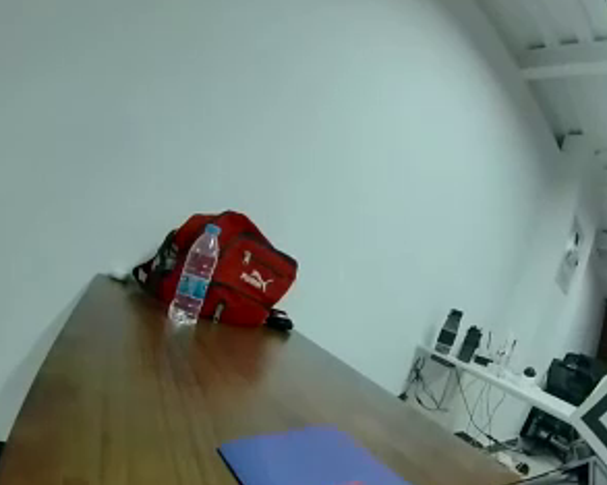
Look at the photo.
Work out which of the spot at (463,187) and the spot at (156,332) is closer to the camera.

The spot at (156,332)

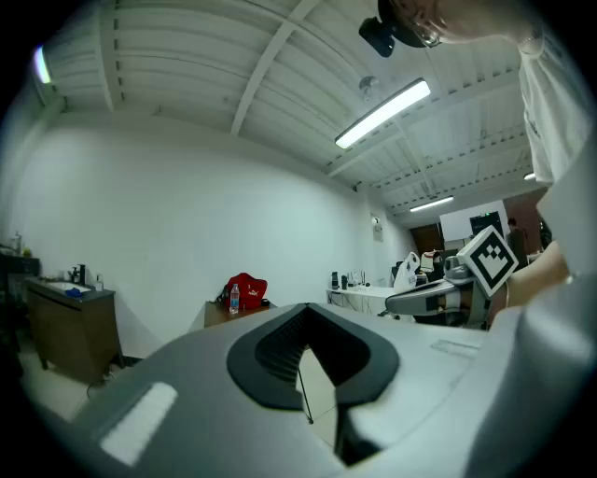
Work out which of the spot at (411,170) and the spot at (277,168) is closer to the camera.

The spot at (277,168)

